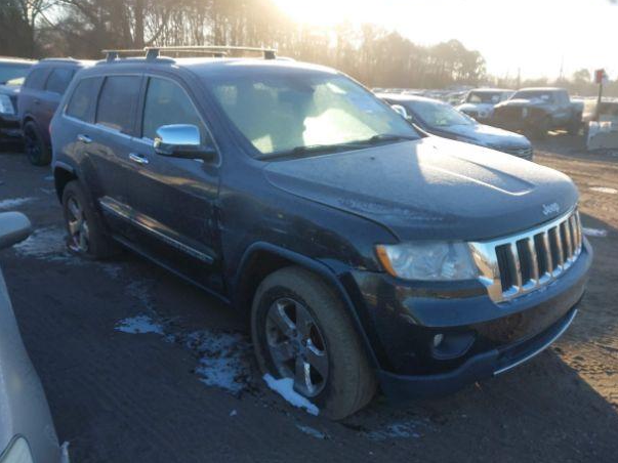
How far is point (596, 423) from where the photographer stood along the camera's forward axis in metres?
3.03

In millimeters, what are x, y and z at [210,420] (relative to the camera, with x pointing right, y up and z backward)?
(-528, -1015, -3045)

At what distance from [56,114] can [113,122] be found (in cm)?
140

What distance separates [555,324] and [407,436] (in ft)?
3.33

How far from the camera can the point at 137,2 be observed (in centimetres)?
2920

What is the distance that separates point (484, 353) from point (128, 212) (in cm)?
292

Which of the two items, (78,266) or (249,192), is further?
(78,266)

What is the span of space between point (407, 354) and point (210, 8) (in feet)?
100

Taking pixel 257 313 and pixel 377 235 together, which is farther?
pixel 257 313

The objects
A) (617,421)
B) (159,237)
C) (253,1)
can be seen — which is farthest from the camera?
(253,1)

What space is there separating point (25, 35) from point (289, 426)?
120 ft

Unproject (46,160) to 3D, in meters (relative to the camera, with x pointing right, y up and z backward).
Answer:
(-4.69, 1.27, -10.17)

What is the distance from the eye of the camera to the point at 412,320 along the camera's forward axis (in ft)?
8.22

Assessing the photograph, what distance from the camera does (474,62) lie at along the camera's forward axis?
51134 millimetres

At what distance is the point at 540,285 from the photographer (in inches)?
112

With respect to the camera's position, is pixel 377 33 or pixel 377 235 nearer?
pixel 377 235

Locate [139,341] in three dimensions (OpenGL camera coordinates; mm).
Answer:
(-1162, -757, -3904)

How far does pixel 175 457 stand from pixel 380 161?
76.7 inches

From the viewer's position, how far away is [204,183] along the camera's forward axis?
11.4ft

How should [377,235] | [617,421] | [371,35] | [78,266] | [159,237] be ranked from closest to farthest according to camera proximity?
[377,235], [617,421], [159,237], [78,266], [371,35]

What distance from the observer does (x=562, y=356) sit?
369 centimetres

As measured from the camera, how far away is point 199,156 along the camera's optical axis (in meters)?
3.43

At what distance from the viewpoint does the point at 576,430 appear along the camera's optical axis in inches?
117
